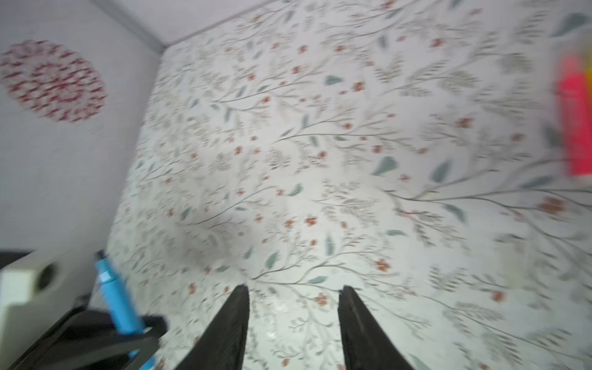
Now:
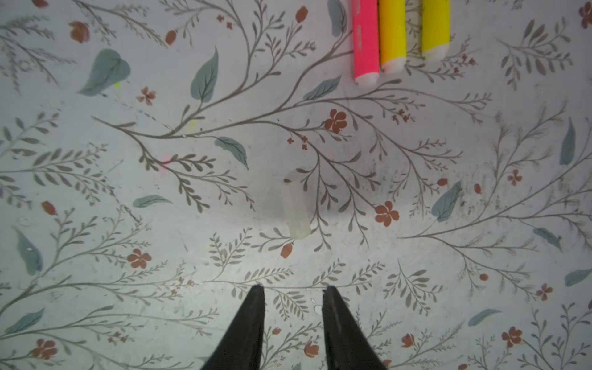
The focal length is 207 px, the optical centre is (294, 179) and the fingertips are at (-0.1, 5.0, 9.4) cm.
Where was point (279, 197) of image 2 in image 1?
[490, 251]
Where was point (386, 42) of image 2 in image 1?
out of view
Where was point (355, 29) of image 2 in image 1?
[573, 145]
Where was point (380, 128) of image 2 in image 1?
out of view
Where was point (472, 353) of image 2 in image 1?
out of view
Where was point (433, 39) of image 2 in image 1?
out of view
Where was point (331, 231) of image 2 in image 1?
[548, 293]
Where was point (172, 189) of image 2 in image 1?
[410, 229]
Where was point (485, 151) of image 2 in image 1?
out of view
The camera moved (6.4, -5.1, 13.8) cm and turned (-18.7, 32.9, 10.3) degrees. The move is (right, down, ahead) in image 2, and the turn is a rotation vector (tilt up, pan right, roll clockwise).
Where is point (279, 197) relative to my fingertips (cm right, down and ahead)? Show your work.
Match in image 1: (490, 251)
Lens distortion: small
Without the rotation = (490, 251) rotated by (18.7, -32.9, -10.3) degrees = (331, 154)
Shift in x = 331 - 279 = 52 px
Pixels from centre = 331 - 294 = 37 px
Depth = (focal length · move right - pixels from centre · move ahead) / shift = (207 · 6.4 - 37 · 13.8) / 52 = (1324.8 - 510.6) / 52 = 814.2 / 52 = 15.7 cm
Right of the camera ≈ -1.1 cm
Down from the camera ≈ 1.2 cm
Offset = (right, down, depth) - fingertips = (-1.1, 1.2, 15.7) - (-0.1, 5.0, 9.4) = (-1.0, -3.8, 6.3) cm
Between the fingers? no
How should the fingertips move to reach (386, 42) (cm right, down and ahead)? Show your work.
Match in image 1: out of view, so can't triangulate
Estimated depth ≈ 13.1 cm
Right of the camera ≈ 5.9 cm
Down from the camera ≈ -8.1 cm
Offset = (right, down, depth) - fingertips = (5.9, -8.1, 13.1) - (-0.1, 5.0, 9.4) = (6.0, -13.1, 3.7) cm
Between the fingers? no
